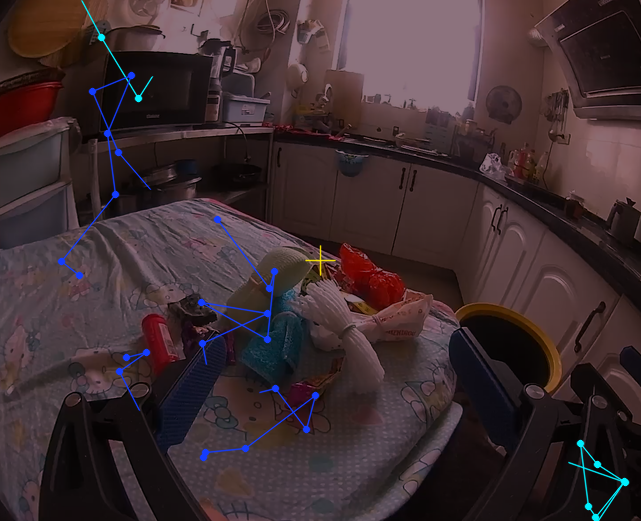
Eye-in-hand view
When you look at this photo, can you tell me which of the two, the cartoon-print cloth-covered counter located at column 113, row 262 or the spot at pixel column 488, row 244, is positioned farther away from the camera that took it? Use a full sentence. For the cartoon-print cloth-covered counter located at column 113, row 262 versus the spot at pixel column 488, row 244, the deeper object is the spot at pixel column 488, row 244.
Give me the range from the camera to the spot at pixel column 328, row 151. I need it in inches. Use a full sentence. The camera's distance to the spot at pixel column 328, row 151 comes out to 59.9in.
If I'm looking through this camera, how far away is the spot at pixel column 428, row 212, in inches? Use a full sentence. The spot at pixel column 428, row 212 appears at a camera distance of 59.3in.
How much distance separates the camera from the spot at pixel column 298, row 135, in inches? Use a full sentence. Measured from the camera, the spot at pixel column 298, row 135 is 60.1in away.
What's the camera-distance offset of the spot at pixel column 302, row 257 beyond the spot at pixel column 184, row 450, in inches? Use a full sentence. Relative to the camera, the spot at pixel column 302, row 257 is deeper than the spot at pixel column 184, row 450 by 6.1in.
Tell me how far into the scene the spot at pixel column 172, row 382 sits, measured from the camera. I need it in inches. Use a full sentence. The scene depth at the spot at pixel column 172, row 382 is 2.9in.
